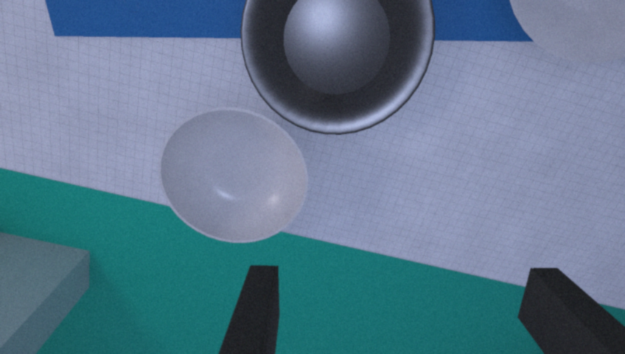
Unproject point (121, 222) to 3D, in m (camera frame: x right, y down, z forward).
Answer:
(-0.695, 0.165, 1.341)

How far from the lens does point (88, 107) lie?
1.315ft

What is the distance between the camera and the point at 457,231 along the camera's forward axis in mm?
464

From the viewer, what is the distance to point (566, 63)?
0.377 meters

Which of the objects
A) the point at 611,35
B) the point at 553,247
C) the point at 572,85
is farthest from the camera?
the point at 553,247

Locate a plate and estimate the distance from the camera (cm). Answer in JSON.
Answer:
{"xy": [337, 58], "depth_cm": 37.0}

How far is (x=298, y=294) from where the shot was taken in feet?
4.848

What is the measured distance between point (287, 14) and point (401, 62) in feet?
0.396

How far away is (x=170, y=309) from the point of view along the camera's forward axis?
4.977 ft

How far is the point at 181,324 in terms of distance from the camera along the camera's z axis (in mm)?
1553

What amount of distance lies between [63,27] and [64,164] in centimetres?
15.5

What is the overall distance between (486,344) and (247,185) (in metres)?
1.581

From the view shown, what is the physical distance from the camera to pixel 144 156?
1.393 feet

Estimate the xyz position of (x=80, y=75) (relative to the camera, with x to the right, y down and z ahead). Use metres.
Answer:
(-0.243, -0.106, 0.386)

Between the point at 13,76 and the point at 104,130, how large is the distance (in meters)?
0.101

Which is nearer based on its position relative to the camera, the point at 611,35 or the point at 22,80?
the point at 611,35

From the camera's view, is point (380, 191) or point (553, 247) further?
point (553, 247)

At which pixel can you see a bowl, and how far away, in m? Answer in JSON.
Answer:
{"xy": [233, 175], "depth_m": 0.429}

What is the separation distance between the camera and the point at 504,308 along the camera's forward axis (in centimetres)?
149.9
